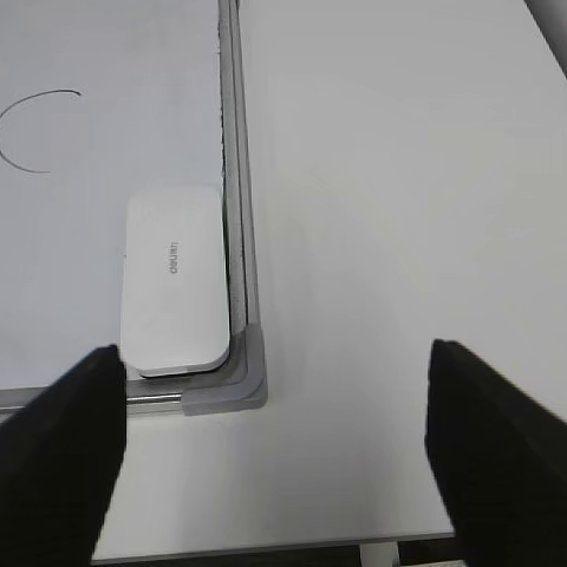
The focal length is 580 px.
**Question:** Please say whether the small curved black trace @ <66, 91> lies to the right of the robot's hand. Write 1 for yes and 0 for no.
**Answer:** 0

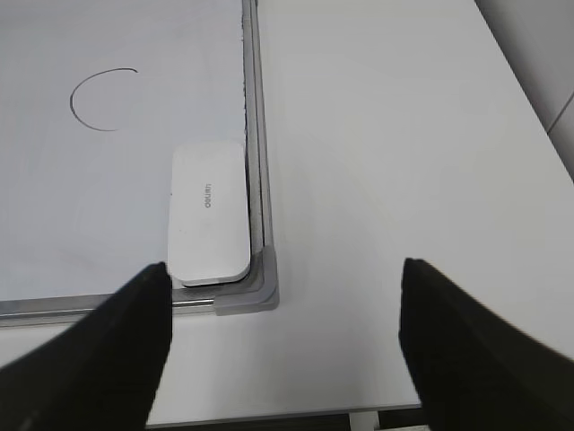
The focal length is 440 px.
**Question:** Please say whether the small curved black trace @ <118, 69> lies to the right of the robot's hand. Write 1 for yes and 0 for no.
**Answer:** 0

